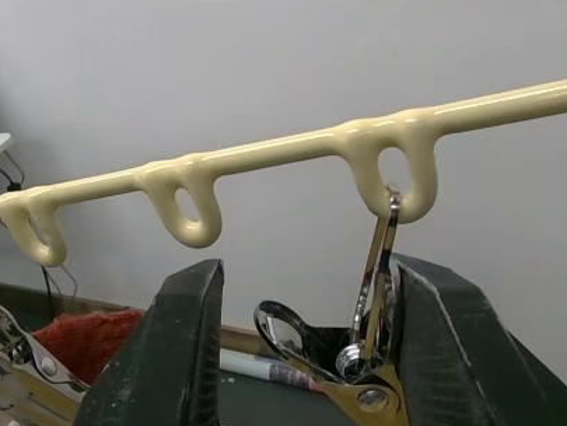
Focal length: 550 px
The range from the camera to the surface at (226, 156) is 11 centimeters.
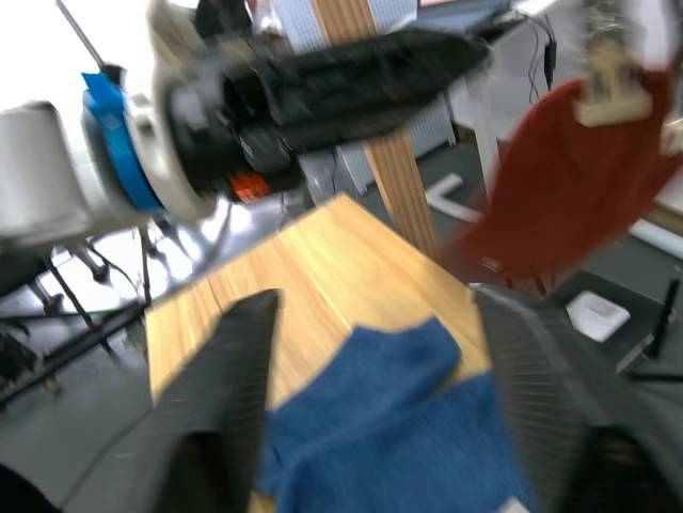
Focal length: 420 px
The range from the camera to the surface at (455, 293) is 39 centimeters.
